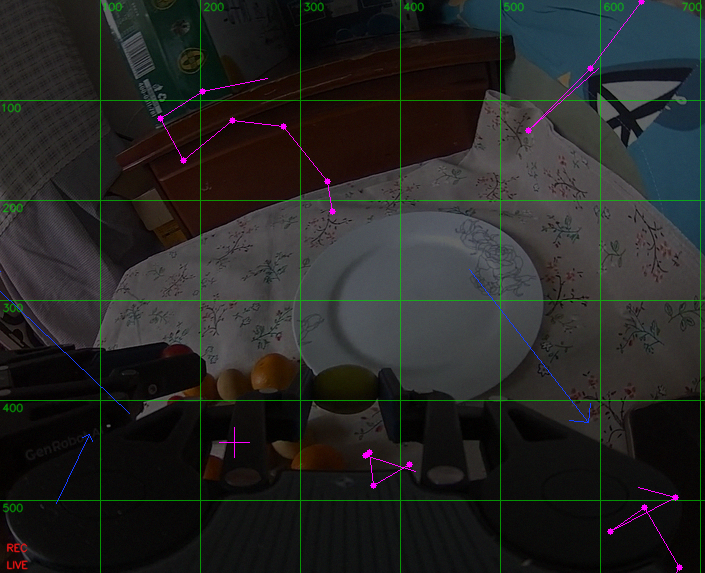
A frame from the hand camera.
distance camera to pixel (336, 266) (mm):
322
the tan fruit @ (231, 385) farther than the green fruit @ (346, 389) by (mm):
115
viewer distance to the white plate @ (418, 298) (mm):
281
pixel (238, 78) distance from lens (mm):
323
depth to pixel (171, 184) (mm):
392
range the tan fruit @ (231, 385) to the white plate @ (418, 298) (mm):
165
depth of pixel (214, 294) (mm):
362
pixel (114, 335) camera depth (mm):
360
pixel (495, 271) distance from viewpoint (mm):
275
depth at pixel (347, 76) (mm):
310
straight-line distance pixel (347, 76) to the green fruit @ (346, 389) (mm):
314
